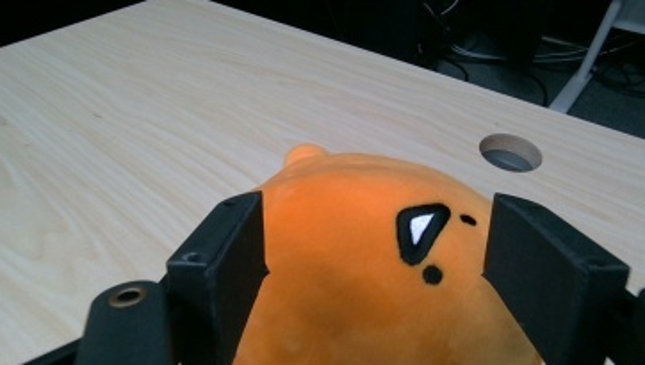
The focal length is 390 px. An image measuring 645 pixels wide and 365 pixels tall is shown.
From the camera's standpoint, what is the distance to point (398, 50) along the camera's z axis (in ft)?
5.049

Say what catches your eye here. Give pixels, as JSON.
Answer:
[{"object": "plush", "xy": [353, 316]}]

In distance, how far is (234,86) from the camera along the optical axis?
397mm

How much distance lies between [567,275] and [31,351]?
252 mm

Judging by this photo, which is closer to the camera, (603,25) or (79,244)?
(79,244)

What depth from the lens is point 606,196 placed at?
272mm

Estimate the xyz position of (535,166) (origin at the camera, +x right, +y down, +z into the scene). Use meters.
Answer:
(0.167, -0.013, 0.297)

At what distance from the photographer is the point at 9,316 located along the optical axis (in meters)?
0.222

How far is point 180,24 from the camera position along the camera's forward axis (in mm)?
516

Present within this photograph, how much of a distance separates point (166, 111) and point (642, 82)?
2217 millimetres

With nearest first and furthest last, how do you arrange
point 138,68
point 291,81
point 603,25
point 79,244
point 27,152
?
point 79,244, point 27,152, point 291,81, point 138,68, point 603,25

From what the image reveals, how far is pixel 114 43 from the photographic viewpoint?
1.573ft

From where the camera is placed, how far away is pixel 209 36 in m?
0.487

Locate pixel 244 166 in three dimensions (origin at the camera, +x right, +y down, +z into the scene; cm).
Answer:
(-6.0, -1.2, 30.8)

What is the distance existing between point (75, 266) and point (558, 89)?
1.944m

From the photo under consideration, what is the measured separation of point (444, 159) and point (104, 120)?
30.4 centimetres

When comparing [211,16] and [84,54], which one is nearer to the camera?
[84,54]

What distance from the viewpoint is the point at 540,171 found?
292 millimetres
